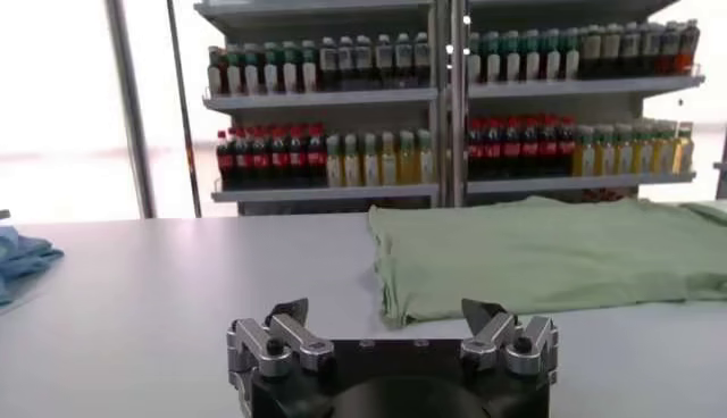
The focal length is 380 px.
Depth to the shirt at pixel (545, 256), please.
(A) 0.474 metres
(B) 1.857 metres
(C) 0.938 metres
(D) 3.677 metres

(A)

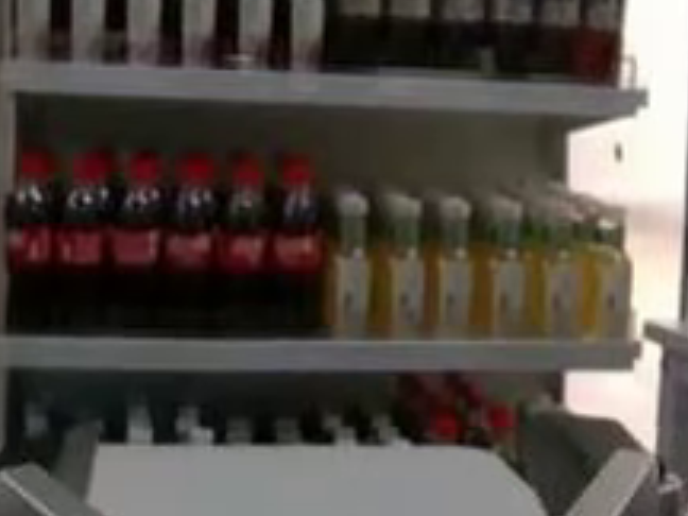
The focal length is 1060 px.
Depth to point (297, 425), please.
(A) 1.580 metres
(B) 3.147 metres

(A)

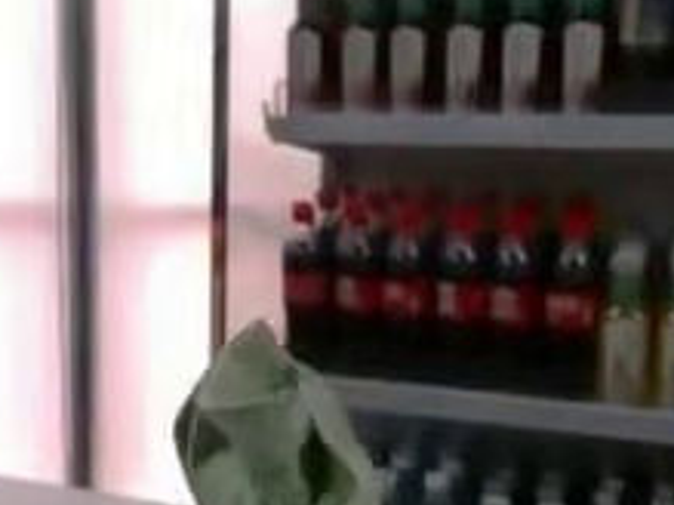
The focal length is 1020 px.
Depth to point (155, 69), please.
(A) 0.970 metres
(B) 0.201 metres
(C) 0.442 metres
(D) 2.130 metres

(D)

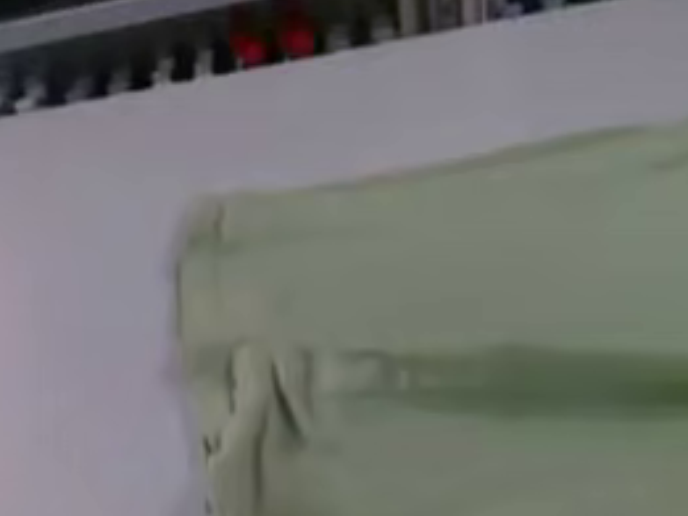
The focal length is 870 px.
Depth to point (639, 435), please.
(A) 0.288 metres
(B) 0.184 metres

(A)

